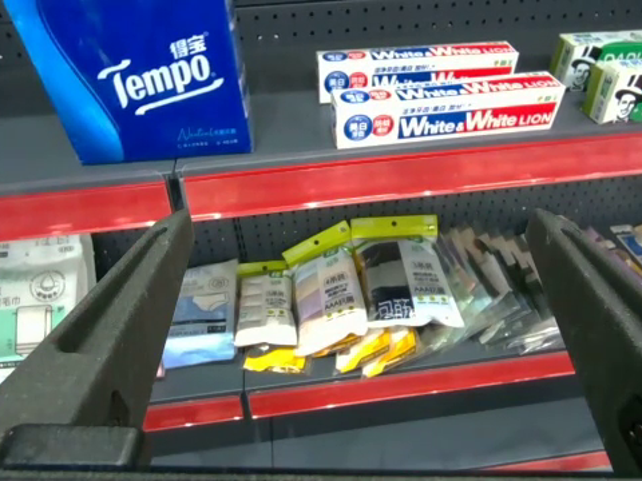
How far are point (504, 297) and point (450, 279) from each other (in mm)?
93

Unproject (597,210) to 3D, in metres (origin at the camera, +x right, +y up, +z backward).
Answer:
(0.580, 0.063, -0.916)

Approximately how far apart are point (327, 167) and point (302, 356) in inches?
15.39

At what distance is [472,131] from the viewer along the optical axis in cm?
40.7

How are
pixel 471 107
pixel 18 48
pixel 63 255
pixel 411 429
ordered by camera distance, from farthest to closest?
pixel 411 429 → pixel 63 255 → pixel 18 48 → pixel 471 107

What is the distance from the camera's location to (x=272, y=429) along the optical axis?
99.8cm

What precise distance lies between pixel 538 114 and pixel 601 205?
62.9 cm

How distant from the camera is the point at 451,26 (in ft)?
1.985

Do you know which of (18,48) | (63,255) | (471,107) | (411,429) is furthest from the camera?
(411,429)

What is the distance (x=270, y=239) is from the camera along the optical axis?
833 mm

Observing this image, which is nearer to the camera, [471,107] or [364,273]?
[471,107]

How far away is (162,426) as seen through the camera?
2.283ft

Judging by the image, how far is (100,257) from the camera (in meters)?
0.785

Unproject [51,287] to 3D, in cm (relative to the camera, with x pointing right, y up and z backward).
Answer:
(-43.1, -7.6, -69.6)

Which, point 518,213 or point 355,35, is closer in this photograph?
point 355,35

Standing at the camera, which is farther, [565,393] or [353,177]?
[565,393]

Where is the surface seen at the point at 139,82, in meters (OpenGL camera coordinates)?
(-0.148, 0.129, -0.356)

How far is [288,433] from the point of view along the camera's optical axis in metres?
0.995

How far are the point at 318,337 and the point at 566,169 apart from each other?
1.377 ft

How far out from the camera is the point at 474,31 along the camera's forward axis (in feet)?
2.000

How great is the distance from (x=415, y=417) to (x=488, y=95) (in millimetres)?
815

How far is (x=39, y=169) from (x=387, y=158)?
31.8cm

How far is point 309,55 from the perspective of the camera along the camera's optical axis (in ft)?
1.929
